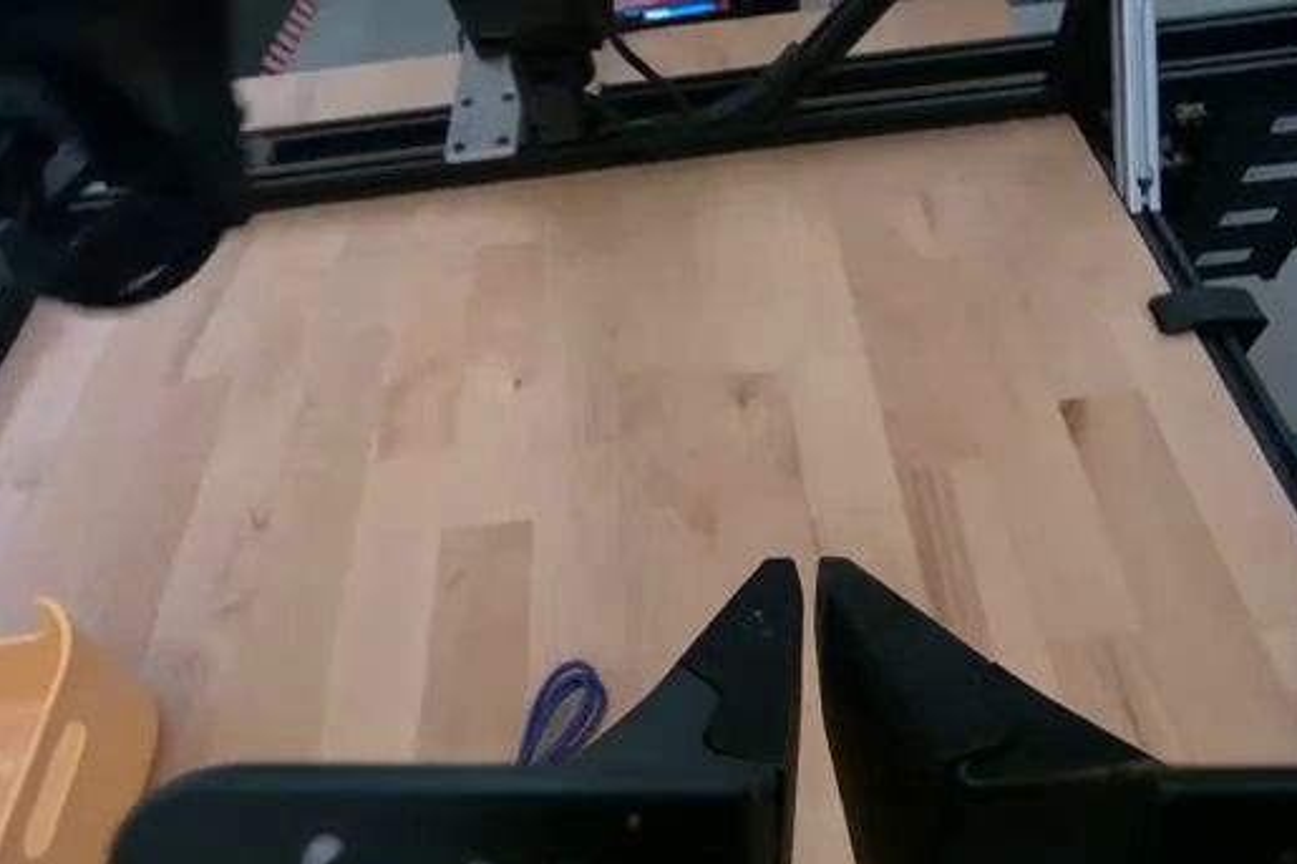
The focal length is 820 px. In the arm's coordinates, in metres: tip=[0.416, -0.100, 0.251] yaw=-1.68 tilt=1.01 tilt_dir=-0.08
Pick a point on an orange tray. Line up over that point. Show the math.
Orange tray: at (49, 804)
Spot straight below the gripper: below the picture
Error right in the picture ≈ -0.267 m
Error up in the picture ≈ 0.028 m
Picture right, in the arm's axes = (cos(yaw), sin(yaw)) = (cos(-1.68), sin(-1.68)) = (-0.109, -0.994)
Picture up, in the arm's axes = (-sin(yaw), cos(yaw)) = (0.994, -0.109)
Move = error right × picture right + error up × picture up = -0.267 × (-0.109, -0.994) + 0.028 × (0.994, -0.109) = (0.057, 0.262) m
New position = tip + move = (0.416, -0.100) + (0.057, 0.262) = (0.473, 0.162) m
Distance to move = √(0.057² + 0.262²) = 0.268 m
Already lined up (within 0.02 m)? 0.268 ≥ 0.02, so no
